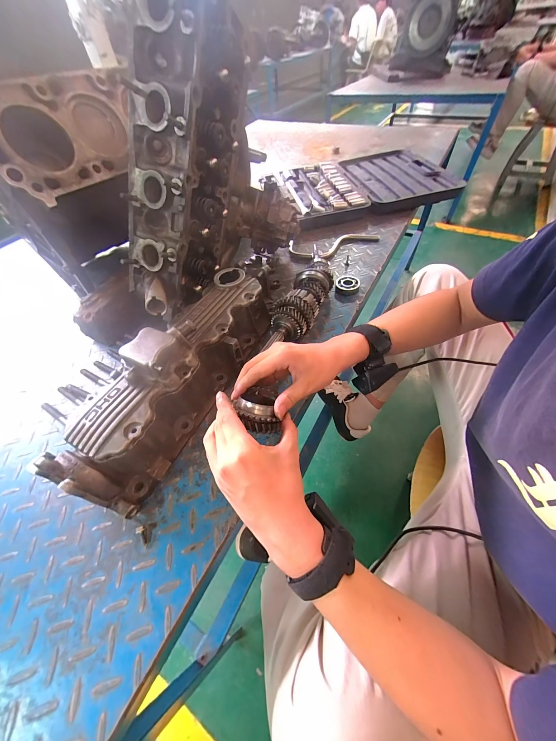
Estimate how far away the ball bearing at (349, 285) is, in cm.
56.2
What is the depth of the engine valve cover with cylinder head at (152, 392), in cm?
38.8
